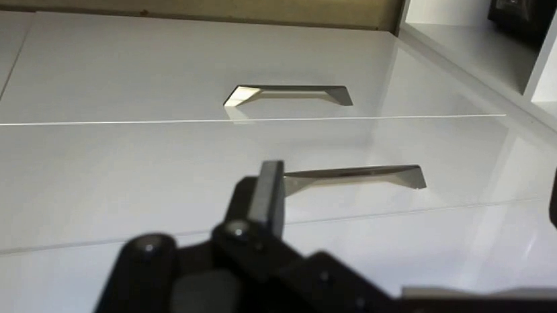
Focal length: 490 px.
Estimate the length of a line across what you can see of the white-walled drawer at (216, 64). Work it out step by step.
Physical span ≈ 63.7 cm
Endpoints: (14, 68), (423, 61)
Span in the image = √((423 - 14)² + (68 - 61)²) = 409 px
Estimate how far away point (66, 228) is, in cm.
37.9
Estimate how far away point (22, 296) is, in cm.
31.6
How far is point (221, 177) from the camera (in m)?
0.47
